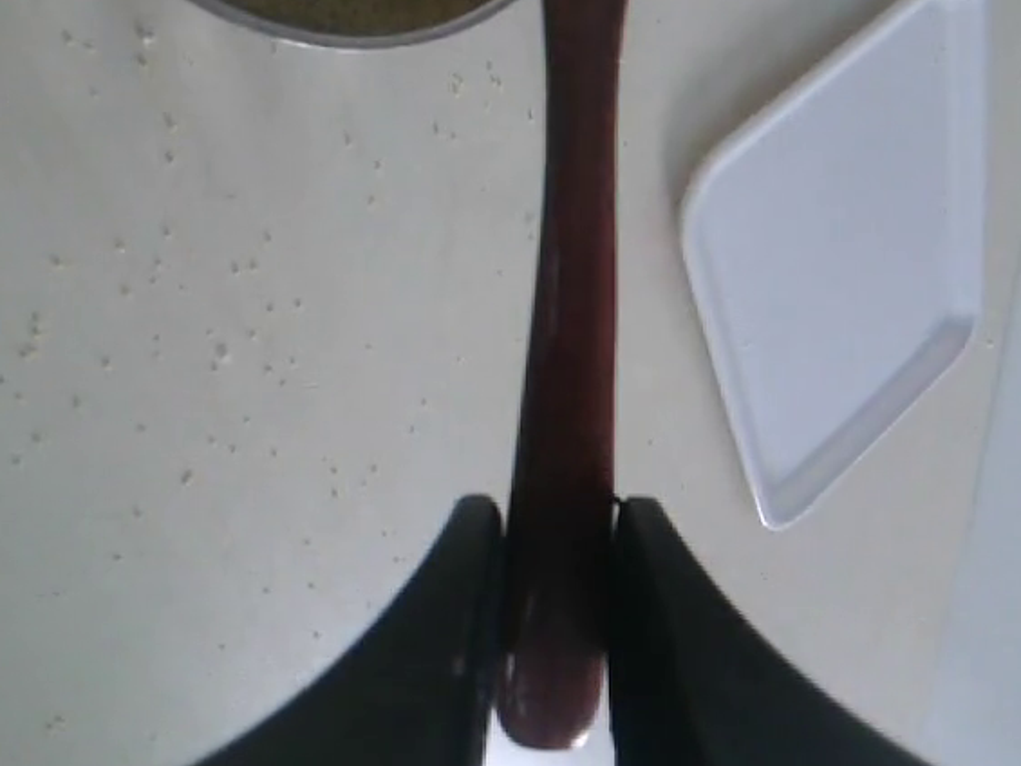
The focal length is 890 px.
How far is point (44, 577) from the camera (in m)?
0.261
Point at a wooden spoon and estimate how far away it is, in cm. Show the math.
Position in the image: (562, 470)
Endpoints: (532, 336), (615, 340)
Apparent size = sqrt((615 - 532)^2 + (340 - 336)^2) = 83 px
True size ≈ 1.0 cm
Depth = focal length * true size / apparent size = 890 * 1.0 / 83 = 10.7 cm
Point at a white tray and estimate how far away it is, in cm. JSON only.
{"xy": [832, 219], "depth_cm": 42.9}
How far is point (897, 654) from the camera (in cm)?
76.7
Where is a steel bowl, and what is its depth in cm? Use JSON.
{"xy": [427, 0], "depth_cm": 20.1}
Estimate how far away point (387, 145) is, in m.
0.271
